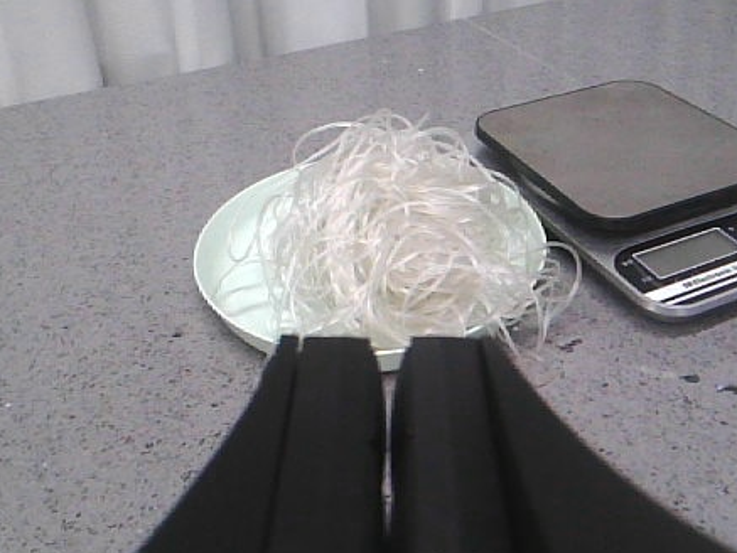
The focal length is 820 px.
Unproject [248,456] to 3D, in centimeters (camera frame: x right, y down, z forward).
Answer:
(-1.2, 1.8, 8.8)

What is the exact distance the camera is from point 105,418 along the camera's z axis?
1.234 ft

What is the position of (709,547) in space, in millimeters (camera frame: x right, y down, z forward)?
(29, 23, 72)

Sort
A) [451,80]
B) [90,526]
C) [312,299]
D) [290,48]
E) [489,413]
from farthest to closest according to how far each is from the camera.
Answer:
[290,48] > [451,80] > [312,299] > [90,526] > [489,413]

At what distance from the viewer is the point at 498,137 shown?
1.598 feet

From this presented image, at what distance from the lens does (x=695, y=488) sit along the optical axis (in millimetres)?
323

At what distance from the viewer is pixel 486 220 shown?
1.261 ft

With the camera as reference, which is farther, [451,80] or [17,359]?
[451,80]

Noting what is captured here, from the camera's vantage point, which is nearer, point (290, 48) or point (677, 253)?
point (677, 253)

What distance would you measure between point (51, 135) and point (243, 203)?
22.0 centimetres

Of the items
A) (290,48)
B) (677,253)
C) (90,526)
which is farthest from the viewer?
(290,48)

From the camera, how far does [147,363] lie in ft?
1.32

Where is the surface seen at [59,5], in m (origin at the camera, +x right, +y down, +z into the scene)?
(-0.244, -0.214, 0.649)

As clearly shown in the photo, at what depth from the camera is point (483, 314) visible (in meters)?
0.37

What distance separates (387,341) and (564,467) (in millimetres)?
281

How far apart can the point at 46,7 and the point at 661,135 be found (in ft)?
1.55

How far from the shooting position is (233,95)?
66.2cm

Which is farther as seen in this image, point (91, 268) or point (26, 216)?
point (26, 216)

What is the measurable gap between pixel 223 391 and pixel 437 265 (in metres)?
0.11

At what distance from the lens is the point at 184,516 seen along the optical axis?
79 millimetres

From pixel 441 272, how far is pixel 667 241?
5.23 inches

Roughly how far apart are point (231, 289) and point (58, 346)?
0.09 metres

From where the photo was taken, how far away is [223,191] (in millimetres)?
534
